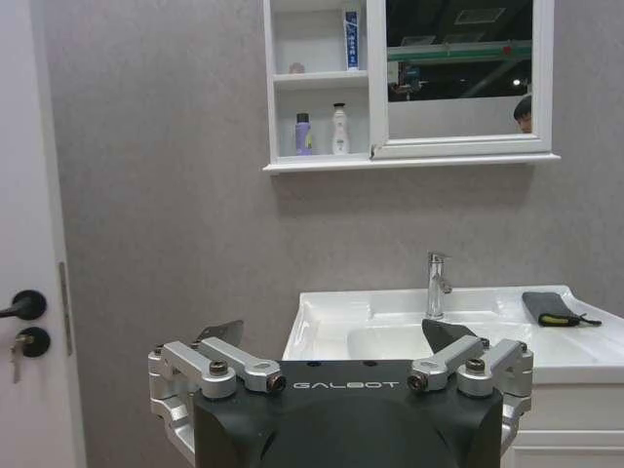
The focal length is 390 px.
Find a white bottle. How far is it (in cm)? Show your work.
Position in the image: (341, 138)
Edges: (341, 103), (341, 154)
Size in pixels = 154 − 103 = 51 px
Real size ≈ 13.4 cm
Distance = focal length × real size ÷ size in pixels = 390 × 13.4 ÷ 51 = 102.5 cm
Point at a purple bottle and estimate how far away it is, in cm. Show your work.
Position in the image: (302, 129)
Edges: (303, 113), (303, 154)
Size in pixels = 154 − 113 = 41 px
Real size ≈ 11.0 cm
Distance = focal length × real size ÷ size in pixels = 390 × 11.0 ÷ 41 = 104.6 cm
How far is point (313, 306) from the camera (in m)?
1.11
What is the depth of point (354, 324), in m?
1.06
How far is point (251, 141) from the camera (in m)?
1.11
